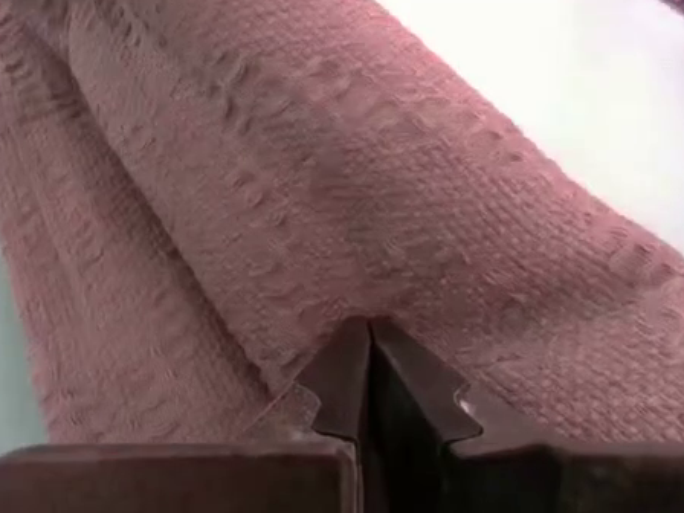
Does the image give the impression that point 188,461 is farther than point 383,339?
No

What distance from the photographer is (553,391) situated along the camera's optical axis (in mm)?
93

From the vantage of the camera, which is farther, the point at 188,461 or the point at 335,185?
the point at 335,185

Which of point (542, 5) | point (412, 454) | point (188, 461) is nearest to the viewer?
point (188, 461)

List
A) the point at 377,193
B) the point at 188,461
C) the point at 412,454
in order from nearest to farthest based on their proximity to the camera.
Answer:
the point at 188,461 → the point at 412,454 → the point at 377,193

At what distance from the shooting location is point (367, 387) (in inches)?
3.11

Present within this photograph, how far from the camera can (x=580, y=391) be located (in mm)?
93

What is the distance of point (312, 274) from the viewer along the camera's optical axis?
10.4 cm

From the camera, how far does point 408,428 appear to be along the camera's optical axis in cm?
7.4

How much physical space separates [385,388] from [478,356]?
2.4cm

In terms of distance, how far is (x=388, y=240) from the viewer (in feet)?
0.330

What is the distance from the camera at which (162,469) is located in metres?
0.034

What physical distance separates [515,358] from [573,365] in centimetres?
1.0

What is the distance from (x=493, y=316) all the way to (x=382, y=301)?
2.2 cm

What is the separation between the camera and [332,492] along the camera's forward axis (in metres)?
0.036

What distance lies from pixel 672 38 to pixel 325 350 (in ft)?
0.900

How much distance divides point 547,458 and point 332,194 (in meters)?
0.073

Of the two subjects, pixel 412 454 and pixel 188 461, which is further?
pixel 412 454

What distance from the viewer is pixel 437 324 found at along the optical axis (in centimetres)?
10.0

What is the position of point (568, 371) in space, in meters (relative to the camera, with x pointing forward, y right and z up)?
(0.094, 0.042, -0.022)

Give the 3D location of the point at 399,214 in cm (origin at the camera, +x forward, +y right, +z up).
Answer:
(10.0, 1.1, 0.8)

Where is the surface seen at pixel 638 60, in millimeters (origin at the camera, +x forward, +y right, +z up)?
(240, 141, 94)
